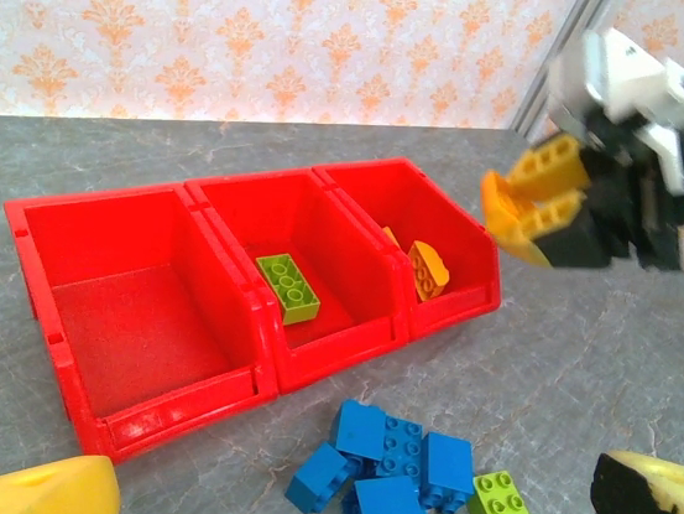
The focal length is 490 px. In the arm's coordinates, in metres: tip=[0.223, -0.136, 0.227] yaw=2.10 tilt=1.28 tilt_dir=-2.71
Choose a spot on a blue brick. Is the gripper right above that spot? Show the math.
Blue brick: pixel (377, 504)
Going straight down, the gripper lands: below the image
Error right in the image ≈ 0.074 m
Error up in the image ≈ 0.082 m
Image right, in the arm's axes = (cos(yaw), sin(yaw)) = (cos(2.10), sin(2.10)) = (-0.505, 0.863)
Image up, in the arm's axes = (-sin(yaw), cos(yaw)) = (-0.863, -0.505)
Move = error right × image right + error up × image up = 0.074 × (-0.505, 0.863) + 0.082 × (-0.863, -0.505) = (-0.108, 0.022) m
New position = tip + move = (0.223, -0.136) + (-0.108, 0.022) = (0.115, -0.114) m
Distance to move = √((-0.108)² + 0.022²) = 0.110 m
Lined up (within 0.02 m)? 0.110 ≥ 0.02, so no
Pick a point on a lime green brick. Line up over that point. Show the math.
Lime green brick: pixel (299, 304)
Going straight down, the gripper lands: below the image
Error right in the image ≈ 0.015 m
Error up in the image ≈ 0.243 m
Image right, in the arm's axes = (cos(yaw), sin(yaw)) = (cos(2.10), sin(2.10)) = (-0.505, 0.863)
Image up, in the arm's axes = (-sin(yaw), cos(yaw)) = (-0.863, -0.505)
Move = error right × image right + error up × image up = 0.015 × (-0.505, 0.863) + 0.243 × (-0.863, -0.505) = (-0.217, -0.110) m
New position = tip + move = (0.223, -0.136) + (-0.217, -0.110) = (0.006, -0.246) m
Distance to move = √((-0.217)² + (-0.110)²) = 0.243 m
Lined up before the move (within 0.02 m)? 0.243 ≥ 0.02, so no
